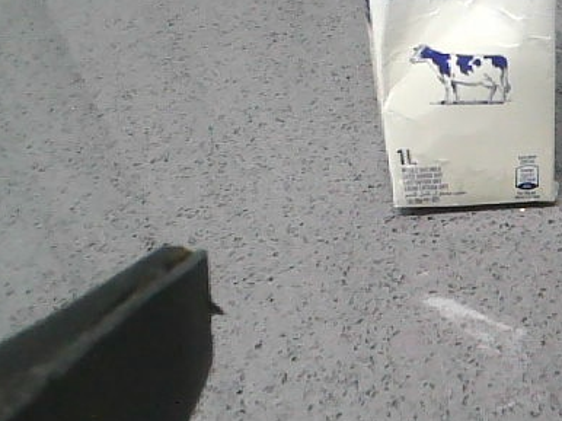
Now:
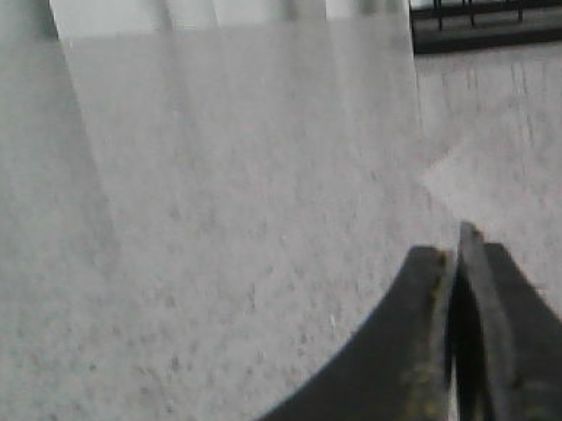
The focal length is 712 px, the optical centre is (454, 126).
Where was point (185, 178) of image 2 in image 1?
[166, 183]
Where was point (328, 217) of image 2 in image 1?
[327, 262]
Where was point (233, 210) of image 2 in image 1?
[222, 243]
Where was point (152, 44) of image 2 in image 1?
out of view
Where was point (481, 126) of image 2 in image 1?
hidden
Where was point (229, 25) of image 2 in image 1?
out of view
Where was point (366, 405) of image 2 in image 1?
on the gripper
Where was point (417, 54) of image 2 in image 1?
out of view
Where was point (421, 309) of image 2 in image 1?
on the gripper
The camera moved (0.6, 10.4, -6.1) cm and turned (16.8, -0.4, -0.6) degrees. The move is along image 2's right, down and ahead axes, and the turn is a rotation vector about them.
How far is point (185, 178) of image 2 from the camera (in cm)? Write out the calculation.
In image 1: (166, 183)
Lens distortion: small
With the camera's turn undone = (166, 183) rotated by (-16.8, 0.4, 0.6) degrees = (150, 401)
Shift in y = 401 - 178 = 223 px
Pixels from centre = 401 - 126 = 275 px
Depth = (focal length * move down - pixels from centre * move ahead) / shift = (712 * 10.4 - 275 * (-6.1)) / 223 = (7404.8 - (-1677.5)) / 223 = 9082.3 / 223 = 40.7 cm
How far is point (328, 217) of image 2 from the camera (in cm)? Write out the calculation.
In image 1: (327, 262)
Lens distortion: small
With the camera's turn undone = (327, 262) rotated by (-16.8, 0.4, 0.6) degrees = (316, 497)
Shift in y = 497 - 217 = 280 px
Pixels from centre = 497 - 126 = 371 px
Depth = (focal length * move down - pixels from centre * move ahead) / shift = (712 * 10.4 - 371 * (-6.1)) / 280 = (7404.8 - (-2263.1)) / 280 = 9667.9 / 280 = 34.5 cm
